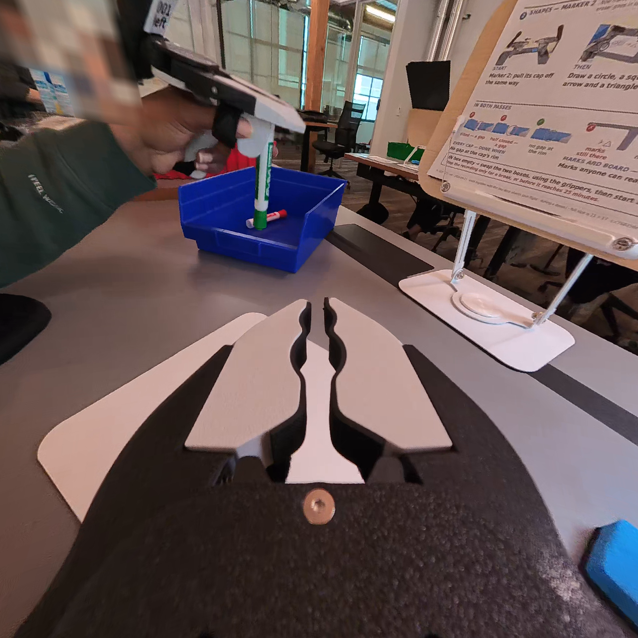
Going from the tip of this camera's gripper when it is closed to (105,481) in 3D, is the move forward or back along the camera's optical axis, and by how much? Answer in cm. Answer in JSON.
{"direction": "back", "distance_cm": 8.7}

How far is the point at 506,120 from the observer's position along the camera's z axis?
0.317 meters

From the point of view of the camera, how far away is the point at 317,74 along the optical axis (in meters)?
3.773

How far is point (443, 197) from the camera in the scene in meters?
0.378

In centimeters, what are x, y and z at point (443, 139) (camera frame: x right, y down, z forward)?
(17.5, -25.1, 37.5)

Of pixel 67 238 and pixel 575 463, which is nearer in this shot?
pixel 575 463

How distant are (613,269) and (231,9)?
279.68 inches

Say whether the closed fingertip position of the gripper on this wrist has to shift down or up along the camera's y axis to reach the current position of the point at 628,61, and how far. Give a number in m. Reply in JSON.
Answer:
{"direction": "up", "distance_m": 0.228}

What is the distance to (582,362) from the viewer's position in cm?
35.2

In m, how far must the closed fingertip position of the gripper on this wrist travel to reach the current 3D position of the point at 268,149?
0.243

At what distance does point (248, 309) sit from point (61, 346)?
0.193 meters

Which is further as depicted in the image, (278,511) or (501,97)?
(501,97)

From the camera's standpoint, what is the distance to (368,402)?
2.93 inches

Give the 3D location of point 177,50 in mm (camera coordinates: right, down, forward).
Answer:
(-127, -241, 241)

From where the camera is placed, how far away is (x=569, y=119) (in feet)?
0.905

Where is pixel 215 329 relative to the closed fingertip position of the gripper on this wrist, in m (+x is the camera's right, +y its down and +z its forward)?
(-0.125, 0.020, 0.178)

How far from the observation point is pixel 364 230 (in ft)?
2.149

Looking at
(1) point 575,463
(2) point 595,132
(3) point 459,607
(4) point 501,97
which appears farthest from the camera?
(4) point 501,97

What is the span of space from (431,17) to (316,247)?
5885 millimetres

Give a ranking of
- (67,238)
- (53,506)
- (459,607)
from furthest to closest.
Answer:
1. (67,238)
2. (53,506)
3. (459,607)

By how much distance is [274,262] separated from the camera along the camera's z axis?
43.3 centimetres

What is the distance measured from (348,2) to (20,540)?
6.930 meters

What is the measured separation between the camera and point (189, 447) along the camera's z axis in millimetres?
64

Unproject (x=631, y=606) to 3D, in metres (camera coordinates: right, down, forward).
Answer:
(0.181, 0.166, 0.155)

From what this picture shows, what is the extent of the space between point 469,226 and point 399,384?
411 millimetres

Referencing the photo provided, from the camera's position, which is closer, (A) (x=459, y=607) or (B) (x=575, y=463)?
(A) (x=459, y=607)

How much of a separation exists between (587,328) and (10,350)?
259.4cm
